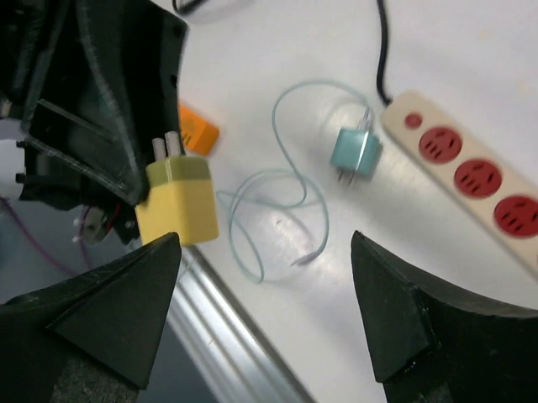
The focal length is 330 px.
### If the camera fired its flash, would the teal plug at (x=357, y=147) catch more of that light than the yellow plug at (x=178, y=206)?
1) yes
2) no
2) no

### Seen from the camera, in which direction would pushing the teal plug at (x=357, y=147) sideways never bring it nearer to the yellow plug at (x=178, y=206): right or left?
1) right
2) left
1) right

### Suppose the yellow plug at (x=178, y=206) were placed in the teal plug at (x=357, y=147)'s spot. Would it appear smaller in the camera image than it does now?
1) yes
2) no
1) yes

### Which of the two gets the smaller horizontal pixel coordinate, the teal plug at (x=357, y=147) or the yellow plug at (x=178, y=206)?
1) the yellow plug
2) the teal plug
1) the yellow plug

